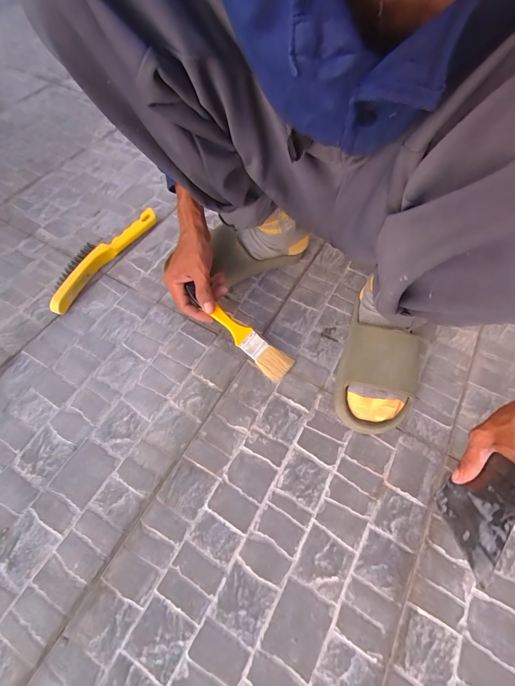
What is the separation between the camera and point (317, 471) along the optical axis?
41.8 centimetres

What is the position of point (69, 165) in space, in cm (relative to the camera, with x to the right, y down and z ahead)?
(-41.5, -39.2, 72.2)

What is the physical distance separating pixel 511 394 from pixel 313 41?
515 millimetres

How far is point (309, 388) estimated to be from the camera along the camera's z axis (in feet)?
1.56

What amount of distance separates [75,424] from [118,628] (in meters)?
0.23

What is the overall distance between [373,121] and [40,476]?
19.76 inches

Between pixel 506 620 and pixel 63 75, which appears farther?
pixel 63 75

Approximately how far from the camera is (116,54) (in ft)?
0.73

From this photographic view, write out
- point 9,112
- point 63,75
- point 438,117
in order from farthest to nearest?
point 63,75 → point 9,112 → point 438,117

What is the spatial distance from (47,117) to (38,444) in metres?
0.83

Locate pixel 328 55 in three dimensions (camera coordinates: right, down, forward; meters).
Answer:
(0.038, -0.155, 0.176)

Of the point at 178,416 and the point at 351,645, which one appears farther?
the point at 178,416

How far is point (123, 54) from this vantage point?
220mm

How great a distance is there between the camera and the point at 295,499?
1.318 feet

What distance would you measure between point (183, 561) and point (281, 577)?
0.363 ft

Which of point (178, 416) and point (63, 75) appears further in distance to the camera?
point (63, 75)

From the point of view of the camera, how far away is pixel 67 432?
43.3cm

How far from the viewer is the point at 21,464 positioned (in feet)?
1.35

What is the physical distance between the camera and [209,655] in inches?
12.89

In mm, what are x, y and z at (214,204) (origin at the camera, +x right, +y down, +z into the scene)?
(-55, -181, 426)

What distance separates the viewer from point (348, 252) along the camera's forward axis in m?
0.45

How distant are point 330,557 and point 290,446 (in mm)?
130

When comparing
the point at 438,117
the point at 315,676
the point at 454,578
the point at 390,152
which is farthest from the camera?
the point at 454,578
